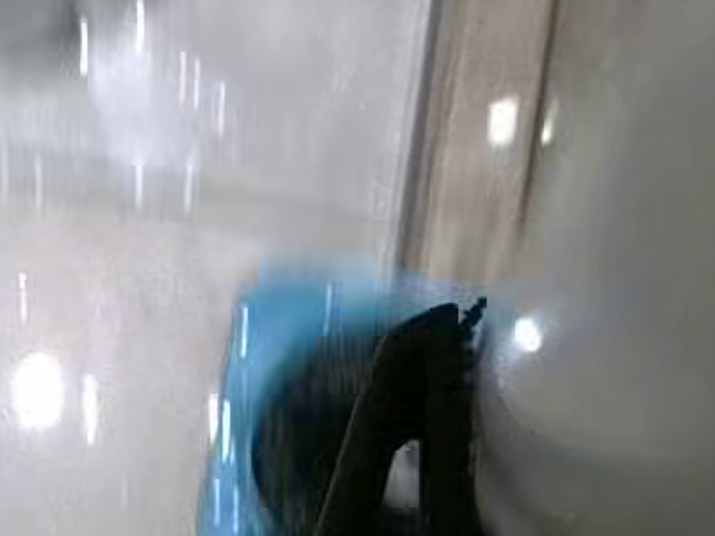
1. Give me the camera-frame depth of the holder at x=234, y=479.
32.7cm
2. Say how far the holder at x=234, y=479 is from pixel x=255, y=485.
0.9cm
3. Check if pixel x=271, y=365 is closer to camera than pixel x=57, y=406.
yes
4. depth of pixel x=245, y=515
31.9cm
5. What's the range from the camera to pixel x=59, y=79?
51.0cm
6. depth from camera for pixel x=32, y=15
47.2cm
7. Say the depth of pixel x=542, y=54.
48.1cm
